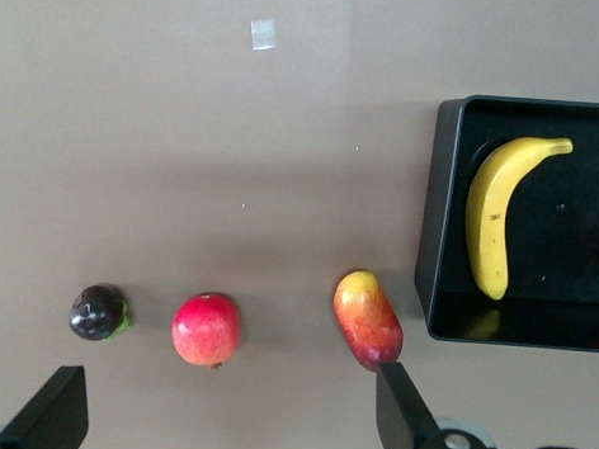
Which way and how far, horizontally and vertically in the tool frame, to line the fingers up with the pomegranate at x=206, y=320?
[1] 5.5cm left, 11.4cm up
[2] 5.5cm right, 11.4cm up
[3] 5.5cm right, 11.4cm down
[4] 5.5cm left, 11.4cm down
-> 4
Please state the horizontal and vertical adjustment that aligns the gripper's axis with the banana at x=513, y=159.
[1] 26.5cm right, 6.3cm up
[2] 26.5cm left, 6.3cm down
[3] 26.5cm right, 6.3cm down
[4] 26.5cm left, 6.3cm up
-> 1
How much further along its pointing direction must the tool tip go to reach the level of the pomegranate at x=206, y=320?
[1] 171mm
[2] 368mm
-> 2
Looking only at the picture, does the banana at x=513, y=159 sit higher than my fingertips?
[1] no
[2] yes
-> 2
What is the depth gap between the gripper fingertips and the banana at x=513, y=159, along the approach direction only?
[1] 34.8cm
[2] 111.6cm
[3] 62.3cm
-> 1
